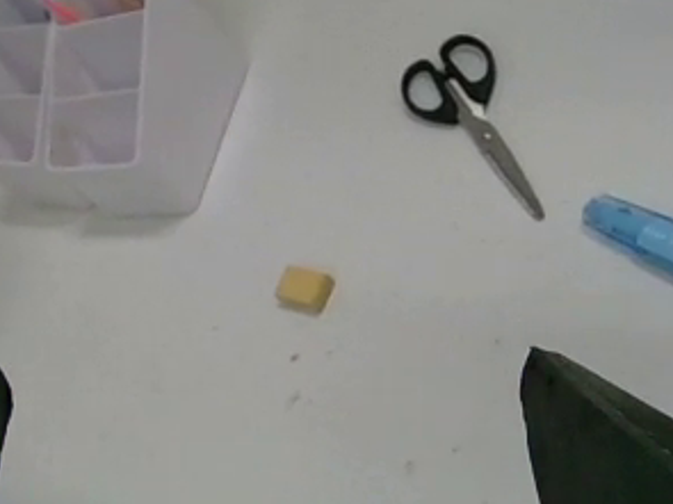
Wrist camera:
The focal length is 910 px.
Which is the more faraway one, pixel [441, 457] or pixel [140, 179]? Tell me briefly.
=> Looks like pixel [140, 179].
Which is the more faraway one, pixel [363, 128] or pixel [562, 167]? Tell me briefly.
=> Looks like pixel [363, 128].
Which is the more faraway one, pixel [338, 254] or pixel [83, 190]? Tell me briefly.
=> Looks like pixel [83, 190].
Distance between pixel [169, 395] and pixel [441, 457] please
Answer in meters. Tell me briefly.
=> Close to 0.197 m.
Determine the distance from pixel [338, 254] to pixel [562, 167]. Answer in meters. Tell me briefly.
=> Just about 0.147 m.
